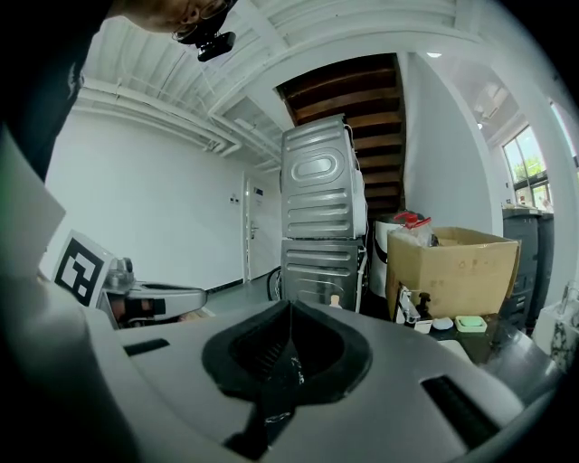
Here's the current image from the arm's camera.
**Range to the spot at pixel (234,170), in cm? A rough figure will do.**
About 225 cm

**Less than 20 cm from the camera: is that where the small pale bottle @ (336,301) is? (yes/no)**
No

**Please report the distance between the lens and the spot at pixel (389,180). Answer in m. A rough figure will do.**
About 1.63 m

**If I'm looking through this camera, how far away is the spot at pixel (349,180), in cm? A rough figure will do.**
About 72 cm

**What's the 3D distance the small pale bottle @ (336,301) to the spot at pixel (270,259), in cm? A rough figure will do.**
About 265 cm

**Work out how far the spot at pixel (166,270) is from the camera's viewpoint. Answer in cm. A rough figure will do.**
About 135 cm

